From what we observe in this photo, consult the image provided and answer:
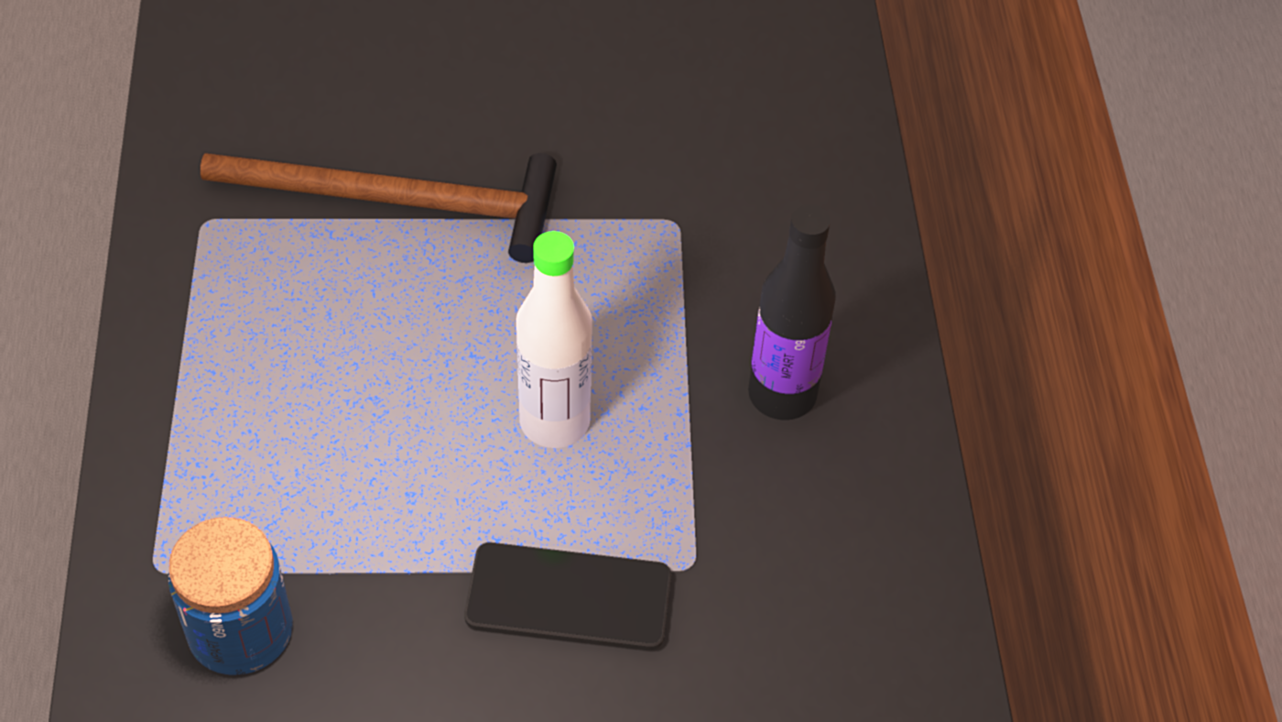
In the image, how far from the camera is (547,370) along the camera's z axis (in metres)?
1.520

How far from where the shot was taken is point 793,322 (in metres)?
1.525

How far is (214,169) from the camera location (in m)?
1.750

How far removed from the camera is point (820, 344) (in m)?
1.561

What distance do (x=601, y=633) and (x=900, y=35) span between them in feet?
3.668

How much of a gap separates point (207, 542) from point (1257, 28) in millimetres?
2130

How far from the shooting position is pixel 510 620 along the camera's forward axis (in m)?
1.505

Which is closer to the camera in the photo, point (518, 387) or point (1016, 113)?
point (518, 387)

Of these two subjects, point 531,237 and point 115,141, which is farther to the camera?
point 115,141

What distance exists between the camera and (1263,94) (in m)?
2.905

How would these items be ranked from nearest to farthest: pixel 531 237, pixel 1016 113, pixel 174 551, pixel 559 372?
pixel 174 551, pixel 559 372, pixel 531 237, pixel 1016 113

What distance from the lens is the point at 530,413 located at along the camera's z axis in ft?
5.188

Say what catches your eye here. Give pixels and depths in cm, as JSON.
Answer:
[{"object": "bottle", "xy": [554, 349], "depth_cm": 149.8}]

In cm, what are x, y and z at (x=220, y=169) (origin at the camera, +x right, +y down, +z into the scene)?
(-38.5, -17.5, 175.0)

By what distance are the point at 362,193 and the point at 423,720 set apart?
0.519 meters

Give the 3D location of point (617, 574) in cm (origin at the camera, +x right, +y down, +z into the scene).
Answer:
(-1.9, 17.1, 153.2)

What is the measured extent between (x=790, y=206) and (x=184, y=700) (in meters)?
0.707

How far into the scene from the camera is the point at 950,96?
2.108 m
